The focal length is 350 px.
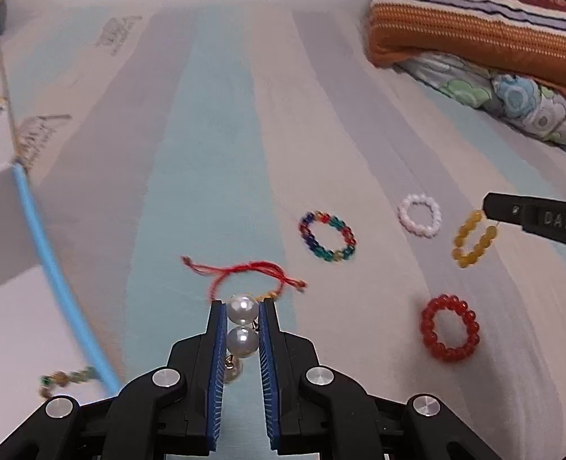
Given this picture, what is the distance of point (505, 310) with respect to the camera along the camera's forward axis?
0.339 meters

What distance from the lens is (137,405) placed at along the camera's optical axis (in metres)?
0.061

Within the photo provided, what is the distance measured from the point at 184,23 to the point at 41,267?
86.3cm

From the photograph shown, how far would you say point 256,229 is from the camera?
361 mm

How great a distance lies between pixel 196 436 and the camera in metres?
0.060

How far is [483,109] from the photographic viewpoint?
31.97 inches

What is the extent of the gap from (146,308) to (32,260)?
5.14 inches

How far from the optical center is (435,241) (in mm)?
394

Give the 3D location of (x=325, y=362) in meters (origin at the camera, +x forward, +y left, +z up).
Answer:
(0.274, -0.037, -0.110)

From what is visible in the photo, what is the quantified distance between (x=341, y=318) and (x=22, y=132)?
0.563 metres

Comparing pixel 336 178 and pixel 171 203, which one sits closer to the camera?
pixel 171 203

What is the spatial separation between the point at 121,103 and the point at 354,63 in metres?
0.592

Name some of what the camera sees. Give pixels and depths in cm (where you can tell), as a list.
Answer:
- white bead bracelet (419, 213)
- pearl bracelet (241, 322)
- red bead bracelet (450, 328)
- striped bedsheet (220, 114): 53.4 cm
- multicoloured bead bracelet (328, 236)
- gold bar (269, 295)

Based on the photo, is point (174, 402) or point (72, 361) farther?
point (72, 361)

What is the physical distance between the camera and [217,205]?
37.9 cm

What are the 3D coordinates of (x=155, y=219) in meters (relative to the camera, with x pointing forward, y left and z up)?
(0.349, 0.134, 0.011)

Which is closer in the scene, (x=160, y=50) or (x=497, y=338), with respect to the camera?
(x=497, y=338)

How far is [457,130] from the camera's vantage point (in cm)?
65.9
